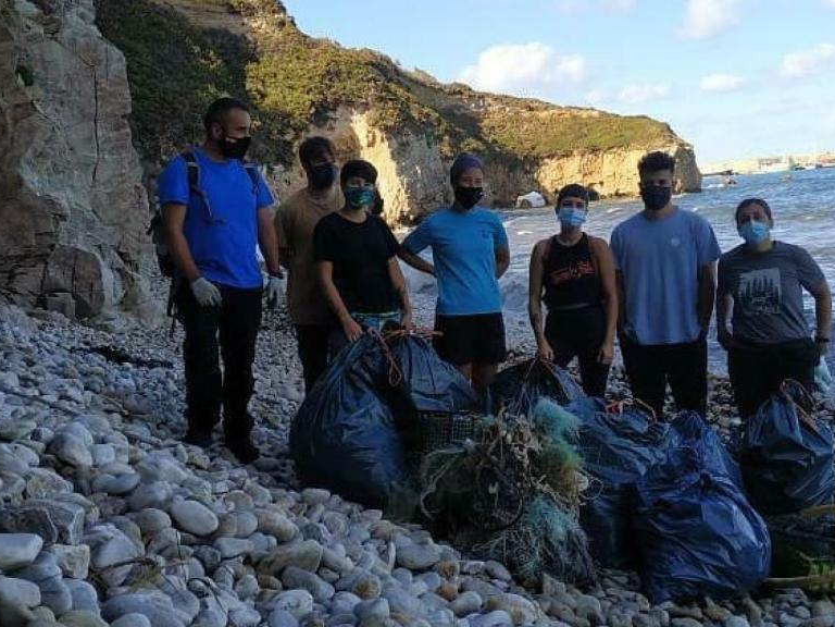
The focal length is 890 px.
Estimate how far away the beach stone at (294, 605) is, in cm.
248.0
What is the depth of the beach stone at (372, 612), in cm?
248.4
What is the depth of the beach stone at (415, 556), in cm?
321.5
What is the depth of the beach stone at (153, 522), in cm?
271.9
